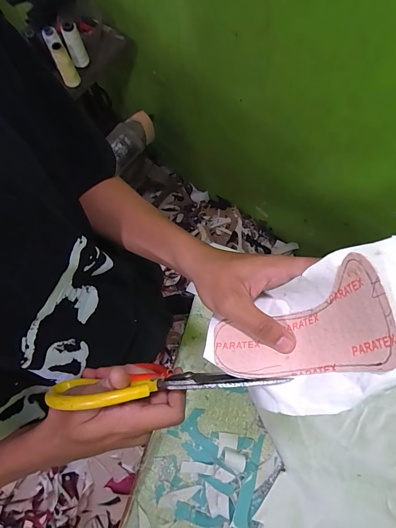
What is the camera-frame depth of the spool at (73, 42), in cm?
86.0
